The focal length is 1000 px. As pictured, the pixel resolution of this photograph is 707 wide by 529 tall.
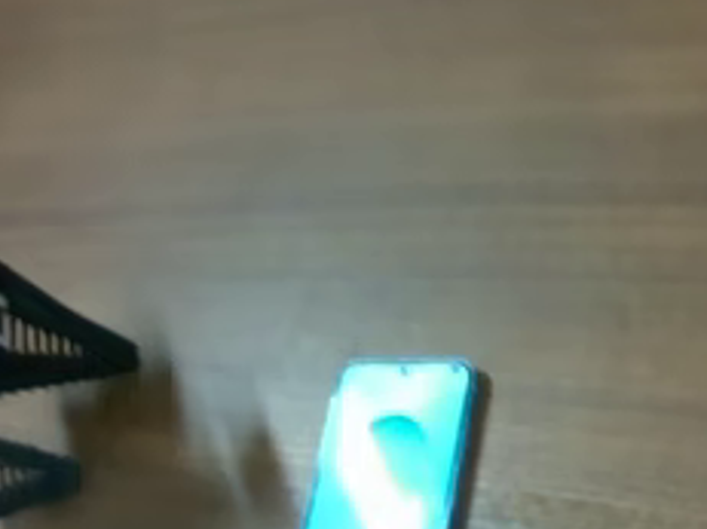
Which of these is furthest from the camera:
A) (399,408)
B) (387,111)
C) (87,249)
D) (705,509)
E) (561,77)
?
(87,249)

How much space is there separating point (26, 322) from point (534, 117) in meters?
0.252

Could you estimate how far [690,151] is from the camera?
1.465ft

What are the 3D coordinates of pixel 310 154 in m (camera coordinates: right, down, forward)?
(-0.020, -0.060, 0.565)

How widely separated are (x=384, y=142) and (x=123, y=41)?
242mm

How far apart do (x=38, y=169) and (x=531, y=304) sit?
0.361 meters

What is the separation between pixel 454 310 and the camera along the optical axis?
0.465m

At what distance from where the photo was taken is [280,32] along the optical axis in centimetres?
63.2

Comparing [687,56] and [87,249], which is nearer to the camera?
[687,56]

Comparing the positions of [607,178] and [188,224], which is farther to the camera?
[188,224]

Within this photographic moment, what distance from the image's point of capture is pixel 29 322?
1.464 feet

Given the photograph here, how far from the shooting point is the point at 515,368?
43.4 cm

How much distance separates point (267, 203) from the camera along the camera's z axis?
561 mm

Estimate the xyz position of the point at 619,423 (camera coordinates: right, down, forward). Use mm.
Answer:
(110, 66, 396)

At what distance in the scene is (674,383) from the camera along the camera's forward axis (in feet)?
1.291

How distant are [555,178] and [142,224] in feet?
0.813

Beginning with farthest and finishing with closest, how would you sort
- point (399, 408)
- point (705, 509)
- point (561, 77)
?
point (561, 77)
point (399, 408)
point (705, 509)

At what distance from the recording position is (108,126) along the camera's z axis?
662mm

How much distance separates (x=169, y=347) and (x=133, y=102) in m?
0.192

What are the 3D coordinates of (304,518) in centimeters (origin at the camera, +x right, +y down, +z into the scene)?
(-2.0, 11.3, 44.9)

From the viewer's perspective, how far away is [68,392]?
22.03 inches

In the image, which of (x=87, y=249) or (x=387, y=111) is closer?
(x=387, y=111)

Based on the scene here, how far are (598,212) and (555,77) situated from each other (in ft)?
0.297
